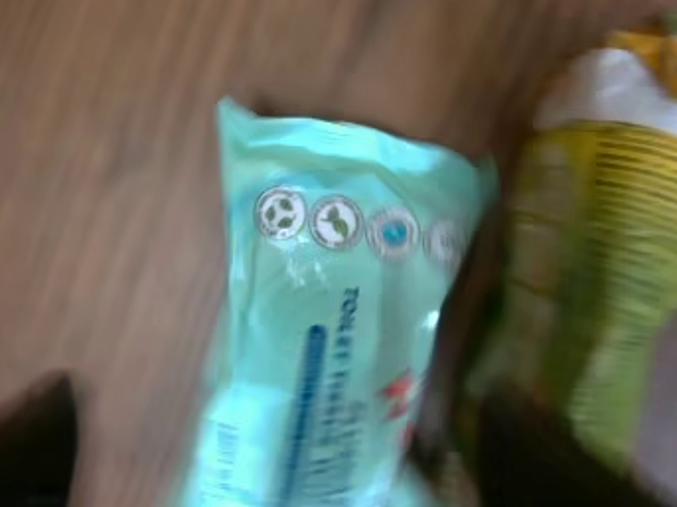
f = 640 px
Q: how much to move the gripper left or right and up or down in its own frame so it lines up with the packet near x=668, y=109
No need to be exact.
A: right: 8 centimeters, up: 3 centimeters
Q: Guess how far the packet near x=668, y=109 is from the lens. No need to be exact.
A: ~13 centimeters
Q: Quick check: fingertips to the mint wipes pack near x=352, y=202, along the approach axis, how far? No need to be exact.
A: ~8 centimeters
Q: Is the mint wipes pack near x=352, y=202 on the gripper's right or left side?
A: right
